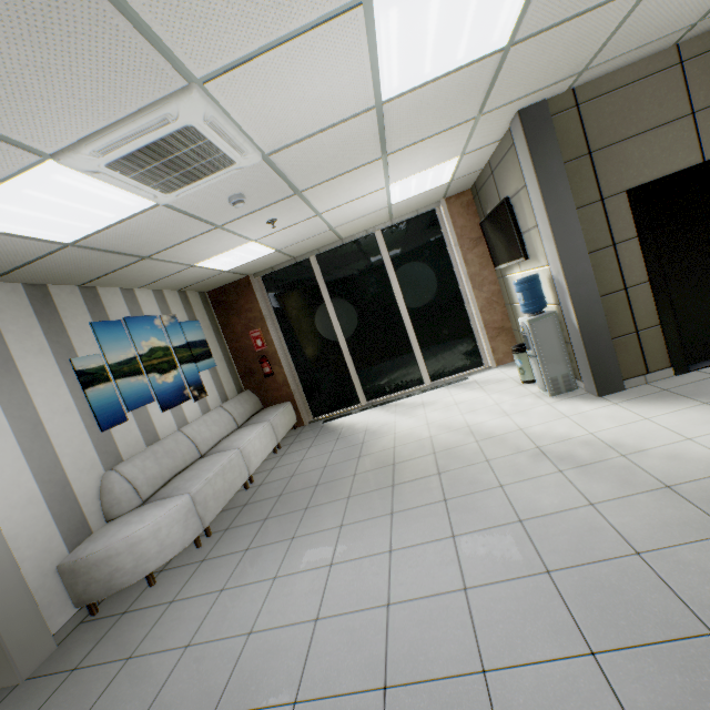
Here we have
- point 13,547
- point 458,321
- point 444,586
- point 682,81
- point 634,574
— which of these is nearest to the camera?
point 634,574

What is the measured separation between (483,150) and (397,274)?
107 inches

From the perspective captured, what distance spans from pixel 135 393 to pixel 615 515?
17.1 ft

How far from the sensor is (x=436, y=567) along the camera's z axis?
2447 millimetres

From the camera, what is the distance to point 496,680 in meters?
1.65

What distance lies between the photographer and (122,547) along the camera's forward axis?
3.29m

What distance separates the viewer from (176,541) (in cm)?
359

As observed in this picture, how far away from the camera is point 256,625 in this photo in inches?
98.3

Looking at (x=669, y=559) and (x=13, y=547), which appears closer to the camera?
(x=669, y=559)

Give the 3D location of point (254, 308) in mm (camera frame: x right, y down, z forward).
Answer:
(-2057, -943, 7273)

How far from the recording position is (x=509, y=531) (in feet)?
8.32

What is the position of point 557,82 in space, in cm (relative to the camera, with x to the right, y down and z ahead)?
(198, -267, 348)

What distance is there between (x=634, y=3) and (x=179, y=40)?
3231mm

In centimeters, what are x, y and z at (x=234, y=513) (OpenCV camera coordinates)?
(-150, 198, 444)

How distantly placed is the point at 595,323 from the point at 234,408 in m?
5.71

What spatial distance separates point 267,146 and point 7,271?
109 inches

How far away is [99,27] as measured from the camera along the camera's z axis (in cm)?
148

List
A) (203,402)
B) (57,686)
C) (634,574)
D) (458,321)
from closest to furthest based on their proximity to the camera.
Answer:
1. (634,574)
2. (57,686)
3. (203,402)
4. (458,321)

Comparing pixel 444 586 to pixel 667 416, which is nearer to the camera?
pixel 444 586

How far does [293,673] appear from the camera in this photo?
6.68 feet

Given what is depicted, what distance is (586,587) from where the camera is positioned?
1.94m

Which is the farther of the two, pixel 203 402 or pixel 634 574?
pixel 203 402

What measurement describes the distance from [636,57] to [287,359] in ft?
21.4
